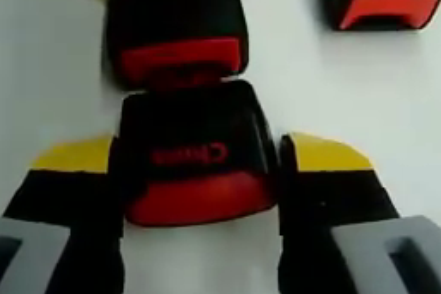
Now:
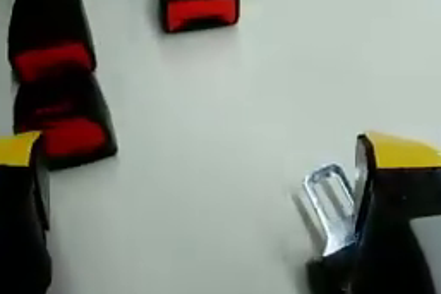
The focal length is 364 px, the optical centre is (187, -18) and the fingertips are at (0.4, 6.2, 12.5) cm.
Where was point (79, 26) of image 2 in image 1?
[229, 13]
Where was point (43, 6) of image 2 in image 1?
out of view
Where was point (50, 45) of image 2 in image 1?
[181, 38]
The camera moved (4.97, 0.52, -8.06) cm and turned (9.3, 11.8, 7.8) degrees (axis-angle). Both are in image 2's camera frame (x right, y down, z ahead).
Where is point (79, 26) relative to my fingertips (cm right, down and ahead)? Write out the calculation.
Match in image 1: (229, 13)
Lens distortion: small
Without the rotation = (229, 13) rotated by (-9.3, -11.8, -7.8) degrees = (162, 73)
Shift in x = 162 - 79 = 83 px
Pixels from centre = 162 - 187 = -25 px
Depth = (focal length * move right - pixels from centre * move ahead) / shift = (364 * 4.97 - (-25) * (-8.06)) / 83 = (1809.08 - 201.5) / 83 = 1607.58 / 83 = 19.4 cm
Right of the camera ≈ -5.9 cm
Down from the camera ≈ 2.4 cm
Offset = (right, down, depth) - fingertips = (-5.9, 2.4, 19.4) - (0.4, 6.2, 12.5) = (-6.3, -3.8, 6.9) cm
Between the fingers? no
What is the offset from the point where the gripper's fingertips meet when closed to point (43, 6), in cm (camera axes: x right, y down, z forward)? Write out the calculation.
Match in image 1: out of view, so can't triangulate
Estimated depth ≈ 21.4 cm
Right of the camera ≈ -8.9 cm
Down from the camera ≈ 1.5 cm
Offset = (right, down, depth) - fingertips = (-8.9, 1.5, 21.4) - (0.4, 6.2, 12.5) = (-9.3, -4.7, 8.9) cm
Between the fingers? no
